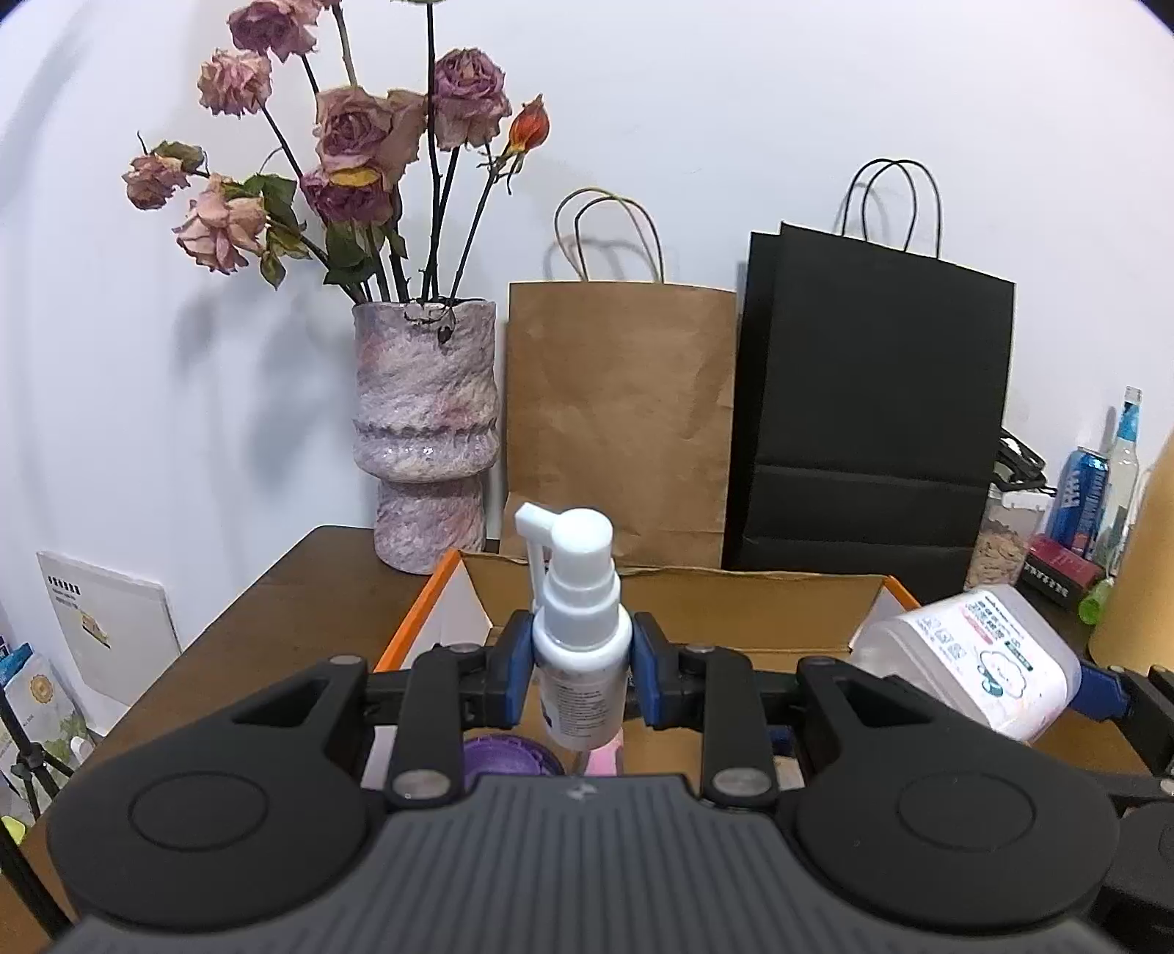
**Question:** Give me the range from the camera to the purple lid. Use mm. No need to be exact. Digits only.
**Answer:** 256

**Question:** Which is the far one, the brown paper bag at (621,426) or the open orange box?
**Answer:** brown paper bag

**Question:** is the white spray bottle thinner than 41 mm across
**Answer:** Yes.

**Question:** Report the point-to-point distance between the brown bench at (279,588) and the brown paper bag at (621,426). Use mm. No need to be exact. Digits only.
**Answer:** 337

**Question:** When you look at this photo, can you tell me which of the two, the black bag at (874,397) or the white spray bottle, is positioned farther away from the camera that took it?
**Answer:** black bag

